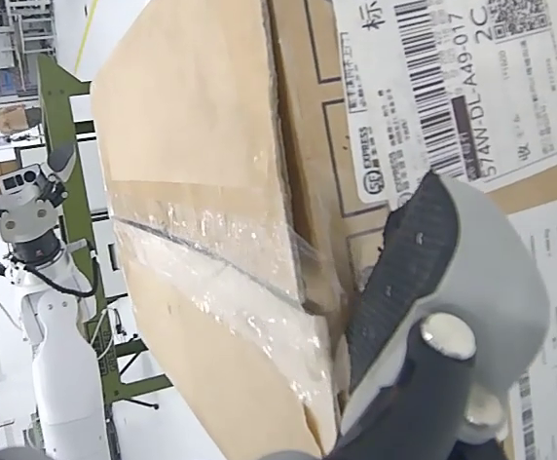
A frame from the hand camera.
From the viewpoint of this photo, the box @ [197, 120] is 0.168 m away.
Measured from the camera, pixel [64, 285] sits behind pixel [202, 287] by 0.338 m.
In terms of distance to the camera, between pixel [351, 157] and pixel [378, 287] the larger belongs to pixel [351, 157].
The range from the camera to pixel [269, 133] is 0.125 m.
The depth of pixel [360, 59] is 0.121 m.
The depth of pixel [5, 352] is 5.930 m.
